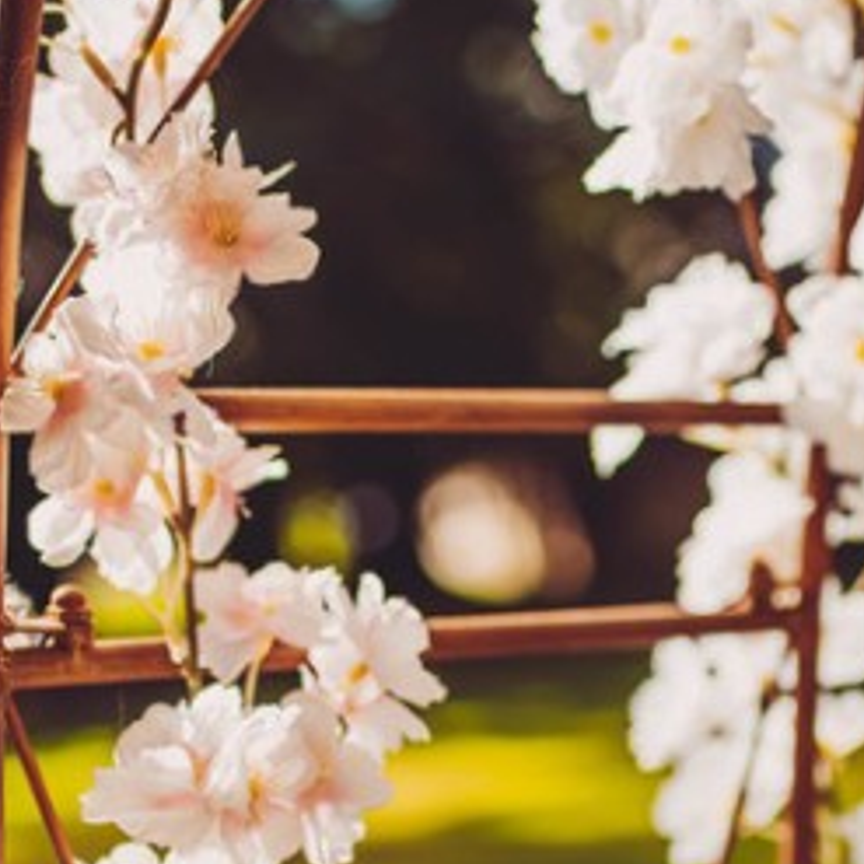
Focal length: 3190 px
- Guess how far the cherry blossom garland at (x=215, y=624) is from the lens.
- Around 1217mm.
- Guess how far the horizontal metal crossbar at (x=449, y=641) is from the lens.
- Around 1325mm.
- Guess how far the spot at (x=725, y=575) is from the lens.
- Around 1502mm.
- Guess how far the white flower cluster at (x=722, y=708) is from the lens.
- Around 1541mm.
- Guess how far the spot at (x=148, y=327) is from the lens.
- Around 1141mm.
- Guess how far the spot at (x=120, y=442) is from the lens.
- Around 1117mm.
